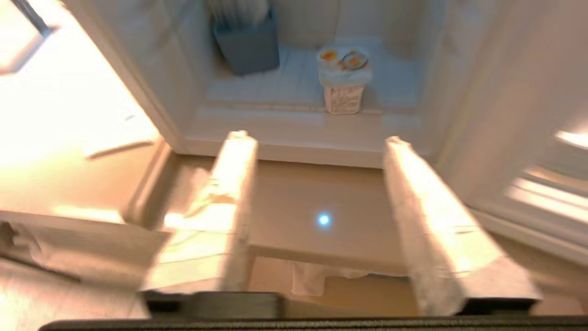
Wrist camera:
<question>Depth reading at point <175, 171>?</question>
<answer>17.4 inches</answer>
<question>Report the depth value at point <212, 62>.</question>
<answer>17.4 inches</answer>
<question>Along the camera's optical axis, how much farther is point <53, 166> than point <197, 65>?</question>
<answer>2.8 inches</answer>
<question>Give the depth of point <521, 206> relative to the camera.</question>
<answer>11.4 inches</answer>
